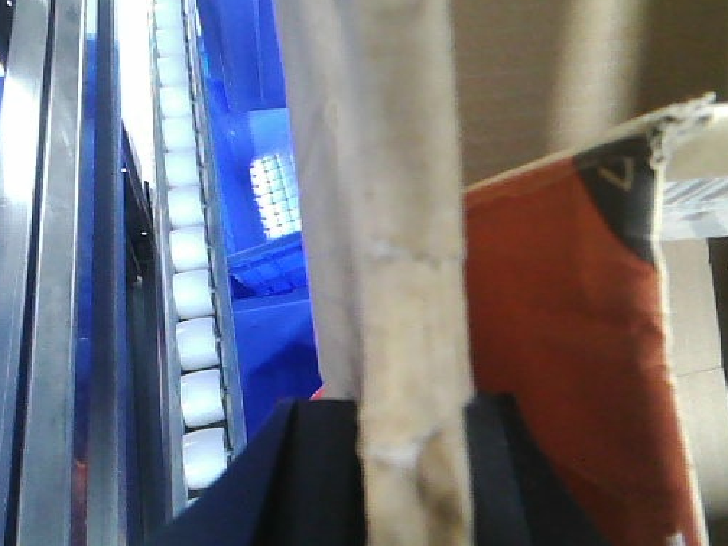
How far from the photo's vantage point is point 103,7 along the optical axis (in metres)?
0.54

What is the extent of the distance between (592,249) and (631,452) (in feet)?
0.11

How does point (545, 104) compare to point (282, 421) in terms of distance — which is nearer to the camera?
point (282, 421)

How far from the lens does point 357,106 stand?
76 millimetres

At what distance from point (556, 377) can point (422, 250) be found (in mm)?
69

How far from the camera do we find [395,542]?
0.07 metres

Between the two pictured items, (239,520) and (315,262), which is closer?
(239,520)

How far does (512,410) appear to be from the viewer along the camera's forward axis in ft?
0.33

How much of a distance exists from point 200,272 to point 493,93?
0.791ft

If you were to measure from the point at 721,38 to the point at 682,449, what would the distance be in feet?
0.80

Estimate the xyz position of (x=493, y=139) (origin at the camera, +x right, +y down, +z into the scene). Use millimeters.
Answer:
(50, -52, 274)

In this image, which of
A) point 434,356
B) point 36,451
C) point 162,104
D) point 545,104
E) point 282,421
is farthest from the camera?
point 162,104

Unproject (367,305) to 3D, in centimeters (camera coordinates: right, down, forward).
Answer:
(0.0, 0.3, 7.7)

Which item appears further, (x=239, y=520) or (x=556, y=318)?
(x=556, y=318)

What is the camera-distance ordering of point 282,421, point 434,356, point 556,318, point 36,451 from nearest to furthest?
point 434,356
point 282,421
point 556,318
point 36,451

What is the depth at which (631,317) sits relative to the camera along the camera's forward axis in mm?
108

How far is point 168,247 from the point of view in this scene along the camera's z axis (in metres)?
0.45

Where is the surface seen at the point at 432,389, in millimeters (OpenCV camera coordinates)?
(7, 13, 78)

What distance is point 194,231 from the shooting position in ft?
1.52

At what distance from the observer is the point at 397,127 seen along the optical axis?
7.4 cm

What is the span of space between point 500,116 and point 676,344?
11.9 centimetres

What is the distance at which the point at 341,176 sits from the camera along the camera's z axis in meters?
0.08

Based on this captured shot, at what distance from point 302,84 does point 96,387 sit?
1.079ft
